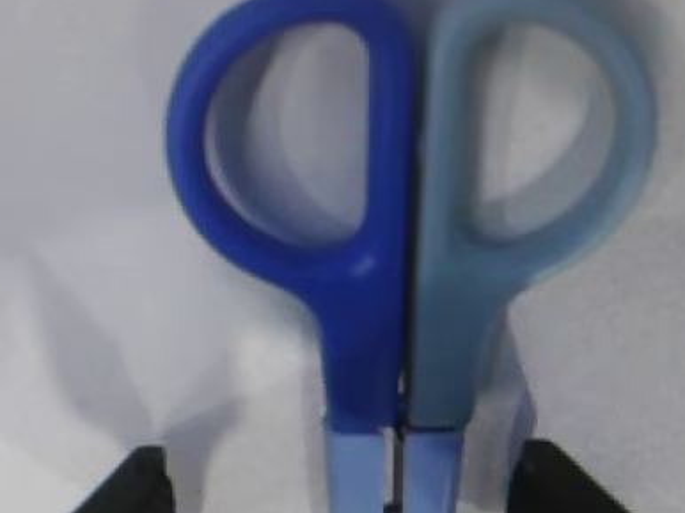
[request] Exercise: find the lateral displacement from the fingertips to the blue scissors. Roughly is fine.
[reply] 9 millimetres to the right
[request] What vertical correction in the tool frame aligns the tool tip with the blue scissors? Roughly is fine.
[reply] 28 millimetres up
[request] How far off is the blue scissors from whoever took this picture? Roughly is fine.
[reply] Roughly 106 millimetres
